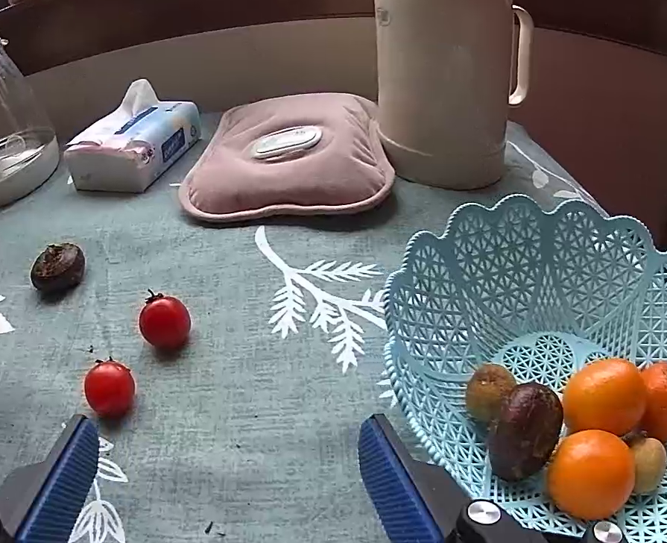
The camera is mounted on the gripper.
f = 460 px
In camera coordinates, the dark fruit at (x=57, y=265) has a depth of 28 cm.
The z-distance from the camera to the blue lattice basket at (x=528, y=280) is 26 cm.
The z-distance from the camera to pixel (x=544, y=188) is 38 cm.
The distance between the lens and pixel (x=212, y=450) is 19 cm.
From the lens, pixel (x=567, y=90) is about 62 cm away.
